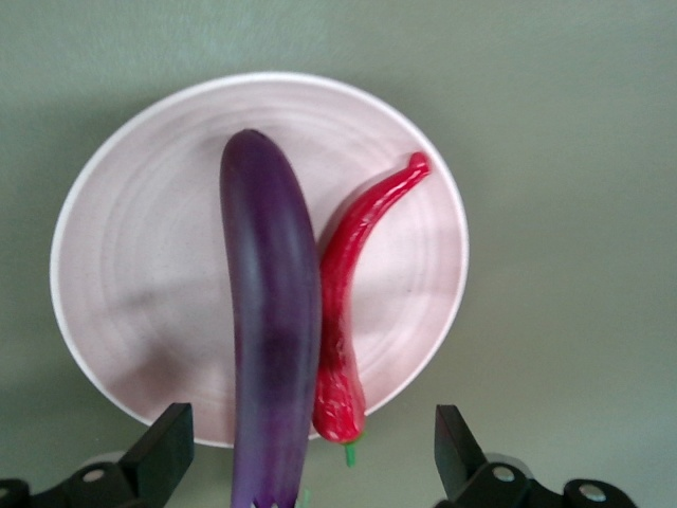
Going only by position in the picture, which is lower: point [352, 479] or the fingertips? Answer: point [352, 479]
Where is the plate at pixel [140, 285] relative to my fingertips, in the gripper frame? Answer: left: 8.6 centimeters, up: 4.7 centimeters, forward: 3.5 centimeters
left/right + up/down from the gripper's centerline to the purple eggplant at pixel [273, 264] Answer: left: 1.5 centimeters, up: 6.1 centimeters
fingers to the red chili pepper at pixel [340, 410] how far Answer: about 5.9 centimeters
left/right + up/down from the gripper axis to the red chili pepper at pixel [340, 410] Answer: right: 0.9 centimeters, down: 2.4 centimeters
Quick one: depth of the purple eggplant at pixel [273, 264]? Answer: about 15.5 centimeters
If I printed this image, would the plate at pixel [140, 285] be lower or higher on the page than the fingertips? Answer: higher
